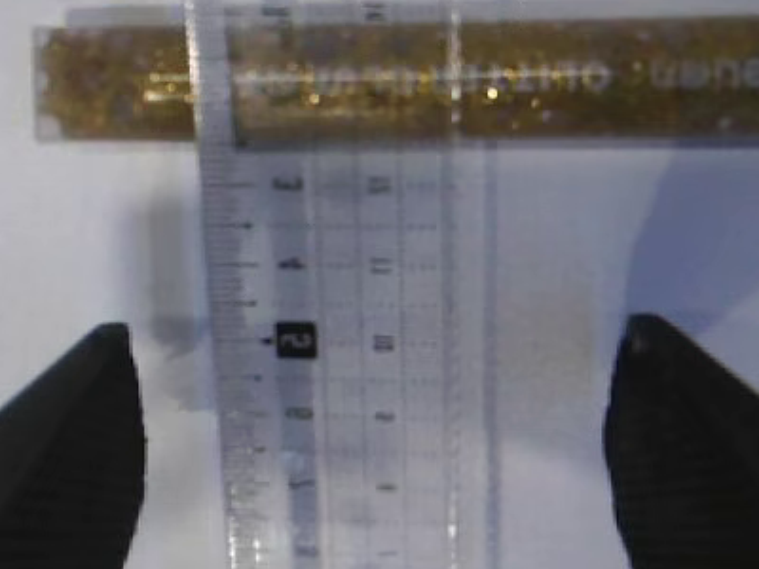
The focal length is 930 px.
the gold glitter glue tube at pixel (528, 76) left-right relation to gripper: Right.
